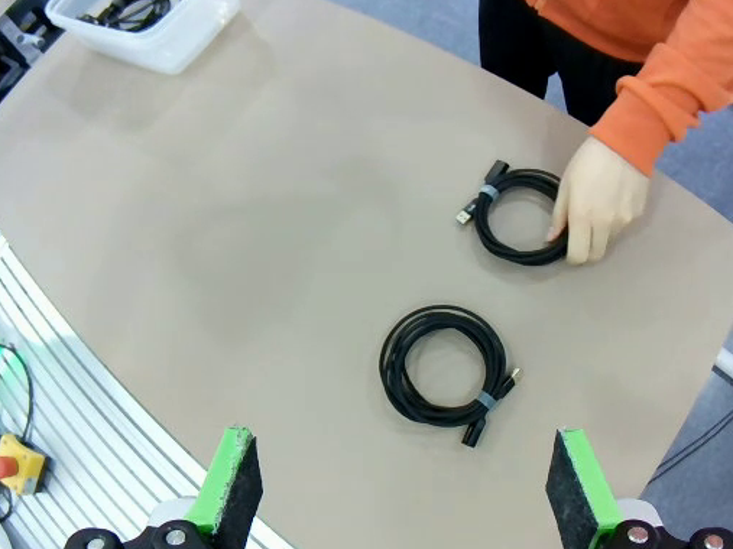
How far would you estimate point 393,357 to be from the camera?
53.1 cm

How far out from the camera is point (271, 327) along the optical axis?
579 millimetres

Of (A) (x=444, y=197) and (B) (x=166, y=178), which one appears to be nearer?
(A) (x=444, y=197)

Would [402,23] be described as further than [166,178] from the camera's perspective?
Yes

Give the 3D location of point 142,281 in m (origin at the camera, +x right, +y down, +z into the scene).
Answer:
(-0.284, 0.005, 0.625)

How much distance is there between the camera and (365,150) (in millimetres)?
637

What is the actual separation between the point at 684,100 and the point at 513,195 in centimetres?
22.7

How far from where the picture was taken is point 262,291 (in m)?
0.595

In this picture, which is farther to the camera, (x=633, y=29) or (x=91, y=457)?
(x=91, y=457)

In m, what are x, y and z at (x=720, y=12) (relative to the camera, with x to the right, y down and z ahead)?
(0.342, -0.266, 0.386)

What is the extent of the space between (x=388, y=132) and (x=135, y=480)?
0.609 meters

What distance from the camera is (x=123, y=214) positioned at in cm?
66.4

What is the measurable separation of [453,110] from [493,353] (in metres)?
0.314

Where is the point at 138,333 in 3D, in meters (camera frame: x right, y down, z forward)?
(-0.282, 0.069, 0.603)

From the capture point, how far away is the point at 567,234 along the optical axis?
0.544 m

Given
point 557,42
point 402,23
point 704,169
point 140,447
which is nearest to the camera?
point 140,447

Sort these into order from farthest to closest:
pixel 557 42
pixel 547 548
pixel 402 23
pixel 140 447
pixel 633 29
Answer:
pixel 402 23, pixel 557 42, pixel 140 447, pixel 633 29, pixel 547 548

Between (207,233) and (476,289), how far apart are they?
0.331m

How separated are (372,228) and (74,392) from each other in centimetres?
55.8

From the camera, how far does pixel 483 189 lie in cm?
57.3

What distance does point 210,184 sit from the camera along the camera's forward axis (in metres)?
0.656

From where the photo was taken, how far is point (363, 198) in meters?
0.615

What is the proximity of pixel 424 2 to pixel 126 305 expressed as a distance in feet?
5.925
